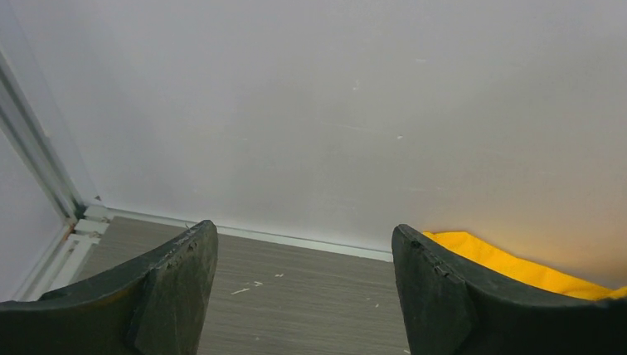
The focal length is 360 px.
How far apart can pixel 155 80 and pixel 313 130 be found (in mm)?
193

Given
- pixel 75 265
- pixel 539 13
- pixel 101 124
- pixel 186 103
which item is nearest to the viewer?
pixel 539 13

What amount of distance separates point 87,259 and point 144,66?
12.35 inches

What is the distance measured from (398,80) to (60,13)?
358mm

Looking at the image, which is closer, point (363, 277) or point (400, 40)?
point (400, 40)

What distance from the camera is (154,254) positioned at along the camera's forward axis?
4.17 inches

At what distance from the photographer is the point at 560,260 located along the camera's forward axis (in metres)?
0.58

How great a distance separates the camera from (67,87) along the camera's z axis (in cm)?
43.1

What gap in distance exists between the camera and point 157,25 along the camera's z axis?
1.204ft

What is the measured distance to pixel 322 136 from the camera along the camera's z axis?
448 mm

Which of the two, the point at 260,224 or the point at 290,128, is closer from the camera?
the point at 290,128

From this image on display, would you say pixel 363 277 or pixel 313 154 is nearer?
pixel 313 154

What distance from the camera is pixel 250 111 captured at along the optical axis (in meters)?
0.43

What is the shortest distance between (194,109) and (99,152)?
0.18 metres

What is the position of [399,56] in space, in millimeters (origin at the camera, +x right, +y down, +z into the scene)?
(87, -122, 367)

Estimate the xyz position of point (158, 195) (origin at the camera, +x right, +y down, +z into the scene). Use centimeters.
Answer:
(-24.4, 2.8, 55.9)

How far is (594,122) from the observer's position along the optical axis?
1.303 feet

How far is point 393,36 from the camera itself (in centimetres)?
35.3

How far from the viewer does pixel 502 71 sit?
367 millimetres

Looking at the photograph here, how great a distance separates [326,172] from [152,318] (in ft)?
1.35

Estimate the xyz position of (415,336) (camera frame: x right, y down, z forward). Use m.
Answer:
(0.033, 0.052, 0.116)

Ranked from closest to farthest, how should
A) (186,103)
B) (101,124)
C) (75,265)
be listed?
(186,103) → (101,124) → (75,265)

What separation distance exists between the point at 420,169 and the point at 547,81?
16.9cm
